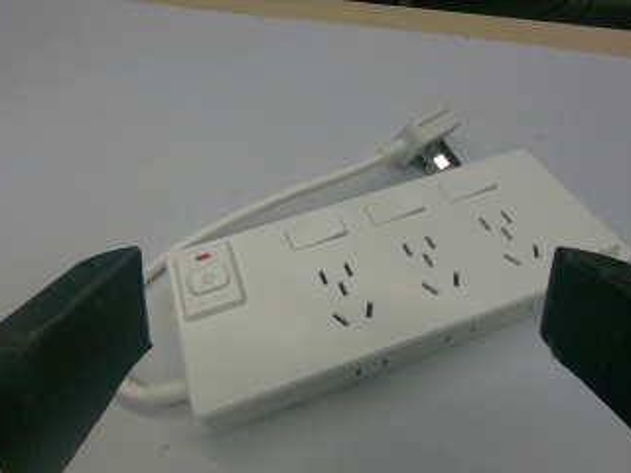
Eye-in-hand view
- Any idea how wide the power strip seen at <330, 294> is? Say it as you would aloud.
- eight centimetres
- What's the real length of the power strip seen at <330, 294>, longest dimension? Say it as you would aloud.
- twenty-one centimetres
- Find the distance between the power strip seen at <330, 294> and the camera. Say it as you would aloud.
- nineteen centimetres
